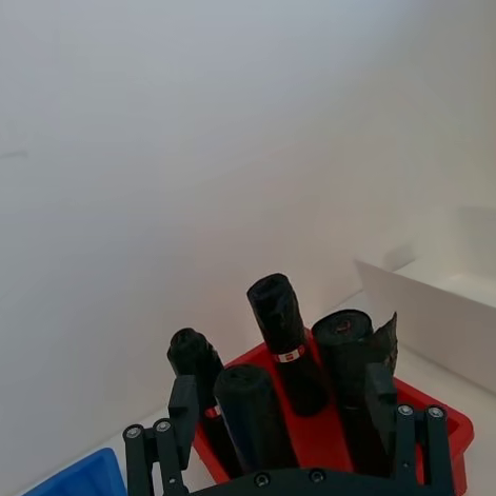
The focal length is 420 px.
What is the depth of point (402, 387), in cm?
36.4
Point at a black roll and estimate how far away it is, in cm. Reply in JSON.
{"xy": [273, 299], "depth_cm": 39.4}
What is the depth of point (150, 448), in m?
0.158
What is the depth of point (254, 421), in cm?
27.7
